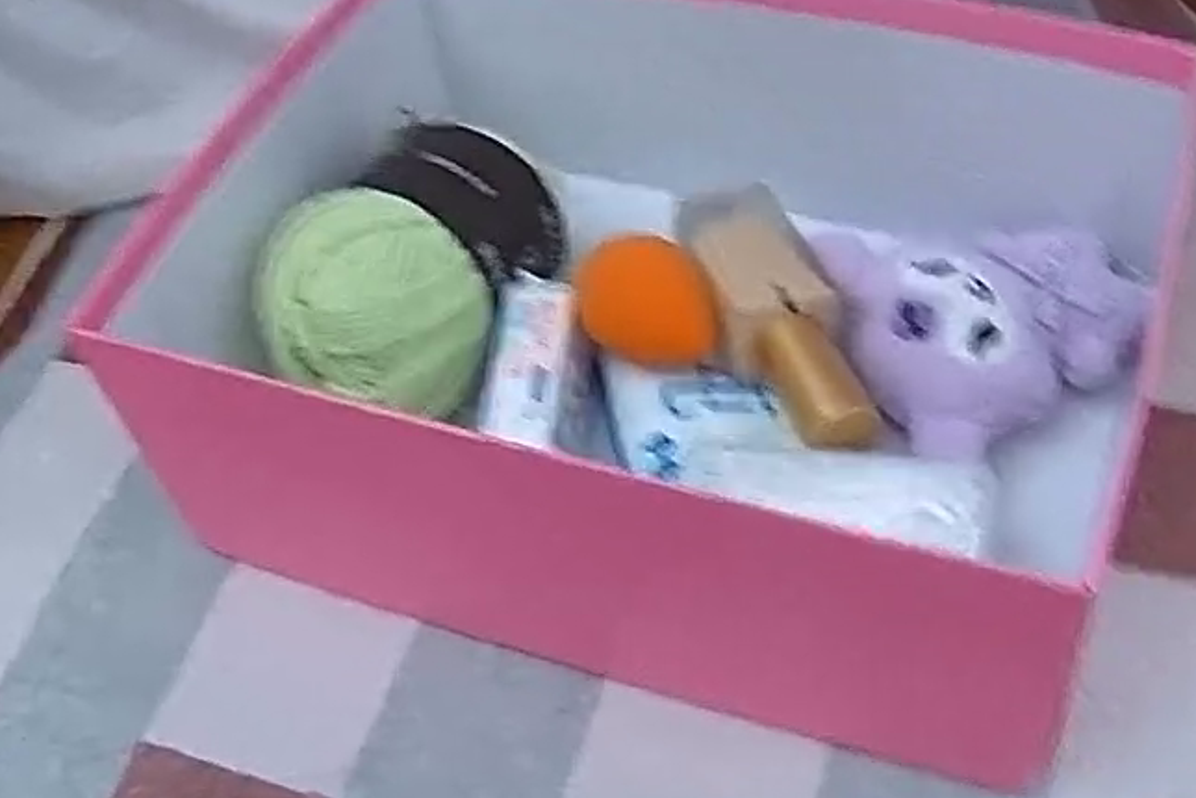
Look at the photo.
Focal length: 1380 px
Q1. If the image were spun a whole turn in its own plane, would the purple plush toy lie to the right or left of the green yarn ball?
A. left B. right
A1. B

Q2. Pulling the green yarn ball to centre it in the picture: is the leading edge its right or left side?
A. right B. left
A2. A

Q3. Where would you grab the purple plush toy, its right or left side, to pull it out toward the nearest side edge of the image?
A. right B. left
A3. A

